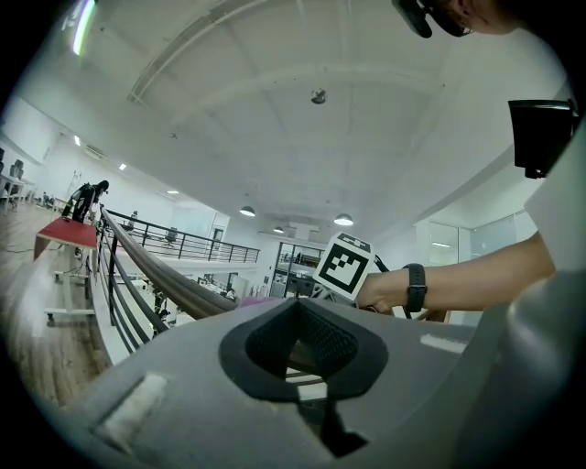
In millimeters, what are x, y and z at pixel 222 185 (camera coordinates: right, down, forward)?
(-2595, -1636, 4580)

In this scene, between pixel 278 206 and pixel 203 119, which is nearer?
pixel 203 119

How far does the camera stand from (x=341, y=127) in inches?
88.79

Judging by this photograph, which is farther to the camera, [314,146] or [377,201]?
[377,201]

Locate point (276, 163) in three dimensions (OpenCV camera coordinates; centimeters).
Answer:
(-49.5, -190.6, 369.5)

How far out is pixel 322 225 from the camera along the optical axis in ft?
22.639

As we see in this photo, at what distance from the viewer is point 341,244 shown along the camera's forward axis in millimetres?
184

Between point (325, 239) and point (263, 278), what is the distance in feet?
13.703

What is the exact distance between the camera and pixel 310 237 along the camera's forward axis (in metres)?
7.107

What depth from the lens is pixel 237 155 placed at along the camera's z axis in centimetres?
358.1

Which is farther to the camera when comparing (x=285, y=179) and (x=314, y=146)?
(x=285, y=179)

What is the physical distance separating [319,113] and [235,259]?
6507mm

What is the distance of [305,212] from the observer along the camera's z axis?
6.436 m

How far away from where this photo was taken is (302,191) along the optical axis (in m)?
4.833

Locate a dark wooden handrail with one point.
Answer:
(165, 274)

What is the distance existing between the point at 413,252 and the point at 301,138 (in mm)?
3358

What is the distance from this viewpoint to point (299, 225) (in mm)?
6262

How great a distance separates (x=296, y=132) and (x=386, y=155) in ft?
6.741
